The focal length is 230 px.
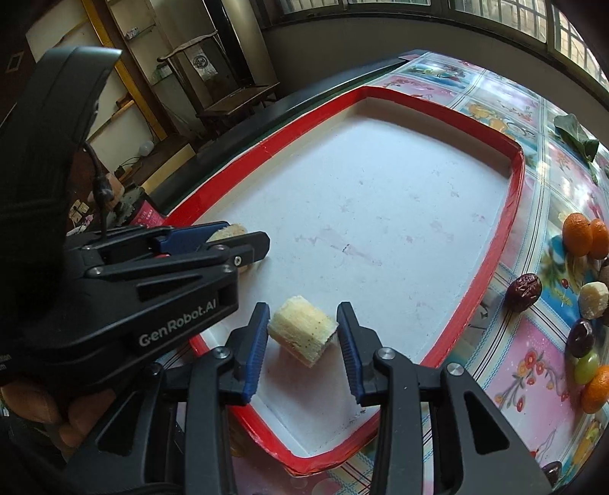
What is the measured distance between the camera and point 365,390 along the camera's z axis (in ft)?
0.207

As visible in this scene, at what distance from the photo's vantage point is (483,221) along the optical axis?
0.134 metres

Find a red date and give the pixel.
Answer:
[525, 291]

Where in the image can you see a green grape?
[586, 362]

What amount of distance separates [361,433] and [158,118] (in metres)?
2.007

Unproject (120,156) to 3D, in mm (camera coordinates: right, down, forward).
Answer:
(-1424, -744, 1323)

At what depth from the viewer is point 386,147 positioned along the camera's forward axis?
7.69 inches

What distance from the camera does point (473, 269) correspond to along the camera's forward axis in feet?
0.396

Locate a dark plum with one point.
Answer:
(581, 337)

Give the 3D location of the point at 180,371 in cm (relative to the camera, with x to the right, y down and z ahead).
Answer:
(-4.3, 4.3, 6.8)

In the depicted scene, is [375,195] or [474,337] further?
[375,195]

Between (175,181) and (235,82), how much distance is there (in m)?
1.504

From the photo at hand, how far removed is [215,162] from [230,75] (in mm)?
1496

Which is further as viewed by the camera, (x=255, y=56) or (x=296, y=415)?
(x=255, y=56)

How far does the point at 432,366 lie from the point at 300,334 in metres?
0.062

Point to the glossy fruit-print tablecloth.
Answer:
[533, 343]

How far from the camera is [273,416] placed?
106mm

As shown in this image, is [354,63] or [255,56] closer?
[354,63]

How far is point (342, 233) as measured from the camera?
0.156m

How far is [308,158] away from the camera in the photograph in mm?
209

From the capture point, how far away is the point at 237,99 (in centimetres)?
113.8
